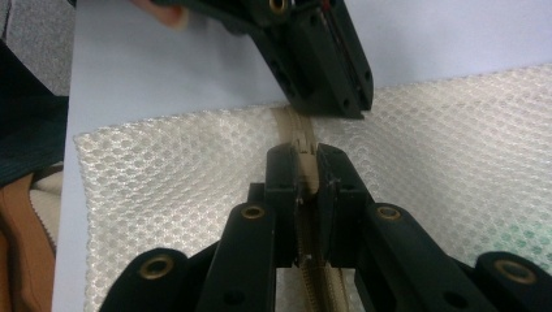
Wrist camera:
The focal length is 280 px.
Question: Less than 140 mm between the lens and the point at <207, 226>? True or false?
Answer: true

Question: Less than 200 mm between the lens and the point at <391, 70>? True or false?
Answer: true

Question: Less than 150 mm between the lens and the point at <83, 139>? True or false?
Answer: true

Question: Less than 22 mm between the lens and the point at <266, 267>? True or false?
Answer: false

Question: Less than 230 mm between the lens and the point at <468, 142>? True or false?
Answer: true

Question: Less than 300 mm between the lens and the point at <152, 130>? True or false?
Answer: true

